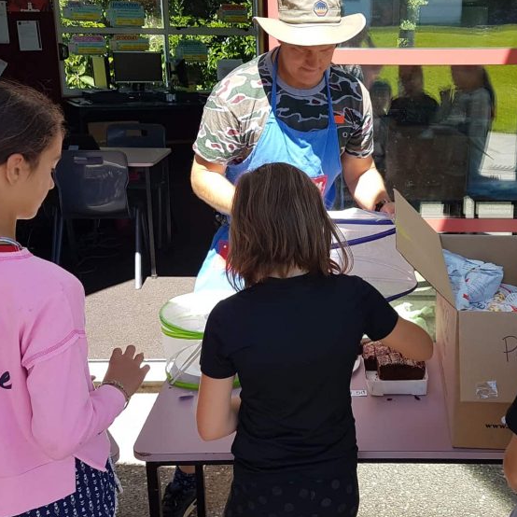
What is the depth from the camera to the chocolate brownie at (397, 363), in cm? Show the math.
Edges: (376, 363), (425, 363)
Real span across the view ≈ 12.1 cm
Span in the image = 425 − 376 = 49 px
Focal length ≈ 680 px
Distance = focal length × real span ÷ span in the image = 680 × 12.1 ÷ 49 = 167.9 cm
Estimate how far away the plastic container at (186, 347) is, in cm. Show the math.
Edges: (203, 292), (170, 385)
Real span across the view ≈ 24.8 cm
Span in the image = √((203 − 170)² + (385 − 292)²) = 99 px
Distance = focal length × real span ÷ span in the image = 680 × 24.8 ÷ 99 = 170.3 cm
